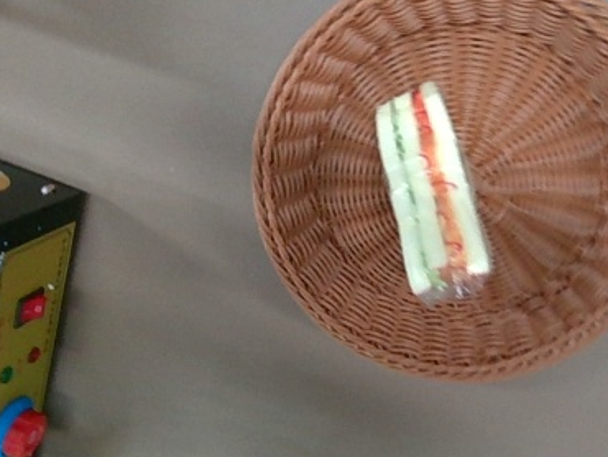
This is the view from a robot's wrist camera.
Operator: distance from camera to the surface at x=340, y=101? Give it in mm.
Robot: Its depth is about 478mm.
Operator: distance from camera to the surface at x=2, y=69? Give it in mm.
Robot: Its depth is about 546mm.
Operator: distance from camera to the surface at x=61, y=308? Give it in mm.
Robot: Its depth is about 575mm.
